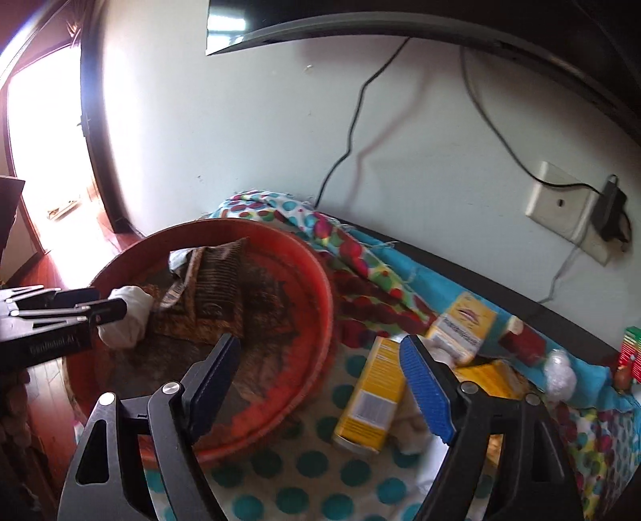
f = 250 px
From the camera, how far is pixel (480, 196)? Use a full sentence.
Pixel (480, 196) appears at a camera distance of 27.6 centimetres.
Farther one, pixel (206, 340) or pixel (321, 228)? Use a full sentence.
Depth comparison of pixel (206, 340) and pixel (321, 228): the farther is pixel (321, 228).
Pixel (175, 329) — depth? Use a full sentence.
Pixel (175, 329) has a depth from the camera of 22.9 centimetres.
From pixel (275, 316), how far is pixel (175, 329)? Use a full sentence.
The distance separating pixel (275, 316) and pixel (175, 329) is roughly 11.3 centimetres.
What depth does the camera see pixel (283, 337) at? Use a full sentence.
Measured from the camera, pixel (283, 337) is 23.9 centimetres away.
